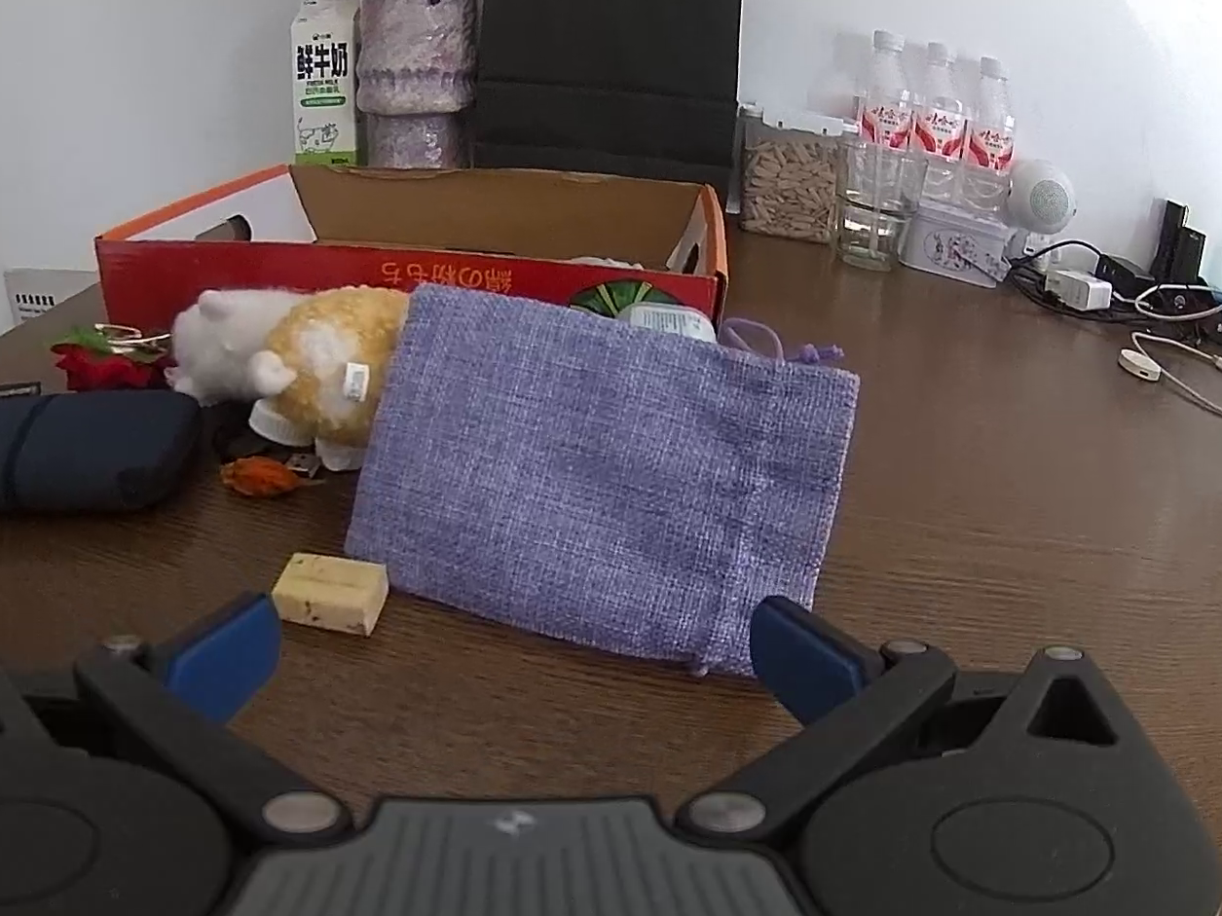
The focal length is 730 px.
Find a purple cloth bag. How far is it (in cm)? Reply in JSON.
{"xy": [567, 474], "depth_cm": 21.0}
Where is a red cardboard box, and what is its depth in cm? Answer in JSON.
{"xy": [626, 224], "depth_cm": 51.1}
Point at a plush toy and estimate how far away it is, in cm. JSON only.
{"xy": [318, 378], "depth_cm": 23.3}
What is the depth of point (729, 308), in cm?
47.9
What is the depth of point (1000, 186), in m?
0.62
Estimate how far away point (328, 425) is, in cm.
24.2
